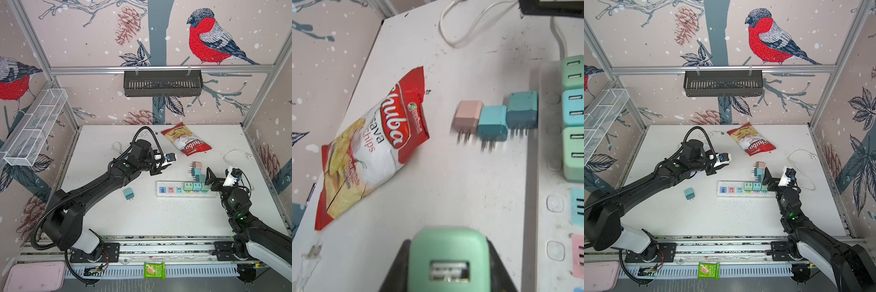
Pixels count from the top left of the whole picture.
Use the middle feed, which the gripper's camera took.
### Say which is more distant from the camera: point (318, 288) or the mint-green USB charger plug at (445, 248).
point (318, 288)

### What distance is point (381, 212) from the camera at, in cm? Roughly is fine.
approximately 39 centimeters

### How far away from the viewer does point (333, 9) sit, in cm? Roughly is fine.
approximately 56 centimeters

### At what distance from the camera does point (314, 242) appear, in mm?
approximately 434 millimeters

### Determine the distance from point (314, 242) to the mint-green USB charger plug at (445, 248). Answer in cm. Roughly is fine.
approximately 45 centimeters

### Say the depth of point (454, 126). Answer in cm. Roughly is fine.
approximately 35 centimeters

